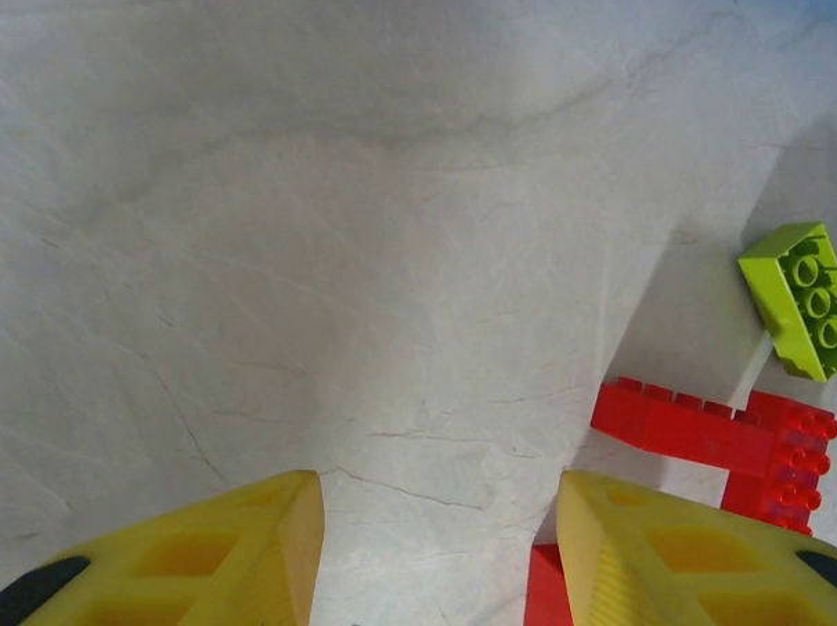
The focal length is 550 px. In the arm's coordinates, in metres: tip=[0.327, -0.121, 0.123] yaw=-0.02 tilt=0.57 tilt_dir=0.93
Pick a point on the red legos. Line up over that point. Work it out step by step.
Red legos: at (699, 429)
Going straight down, the gripper lands at: (334, 398)
Gap right in the picture: about 0.130 m
Gap up in the picture: about -0.015 m
Picture right, in the arm's axes = (cos(yaw), sin(yaw)) = (cos(-0.02), sin(-0.02)) = (1.000, -0.020)
Picture up, in the arm's axes = (-sin(yaw), cos(yaw)) = (0.020, 1.000)
Move = gap right * picture right + gap up * picture up = 0.130 * (1.000, -0.020) + (-0.015) * (0.020, 1.000) = (0.130, -0.018) m
New position = tip + move = (0.327, -0.121) + (0.130, -0.018) = (0.457, -0.139) m
Distance to move = sqrt(0.130^2 + (-0.018)^2) = 0.131 m
Lined up to begin with (within 0.02 m)? 0.131 >= 0.02, so no
